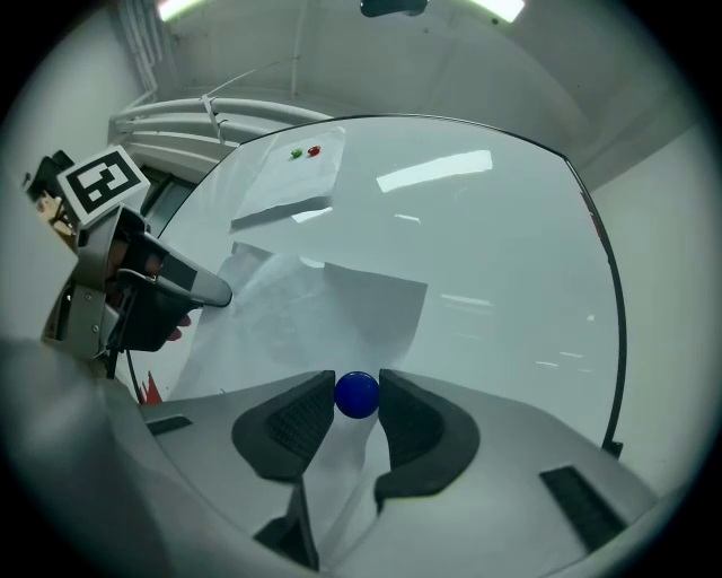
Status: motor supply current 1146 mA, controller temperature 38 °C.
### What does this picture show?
A fisheye view from a gripper holding a small round blue object above a glossy white table with sheets of paper, while a second gripper-like device with a square marker sits at the left.

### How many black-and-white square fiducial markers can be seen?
There is one black-and-white square marker.

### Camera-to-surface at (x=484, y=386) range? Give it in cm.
10.9 centimetres

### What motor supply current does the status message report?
1146 mA

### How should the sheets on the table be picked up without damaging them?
Grip a sheet gently by an edge and lift it slowly so it doesn't crease or tear.

